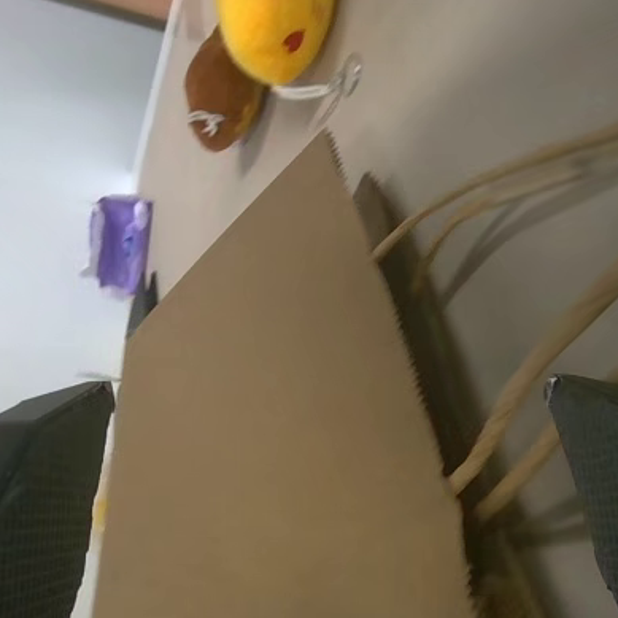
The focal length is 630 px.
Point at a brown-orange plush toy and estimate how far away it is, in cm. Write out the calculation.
Location: (224, 97)
Edges: (190, 62), (247, 133)
Size in the image = √((247 − 190)² + (133 − 62)²) = 91 px
True size ≈ 5.5 cm
Distance from the camera = focal length × true size ÷ size in the image = 630 × 5.5 ÷ 91 = 38.1 cm
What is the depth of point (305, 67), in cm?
30.5
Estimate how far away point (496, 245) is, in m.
0.164
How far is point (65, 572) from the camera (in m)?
0.078
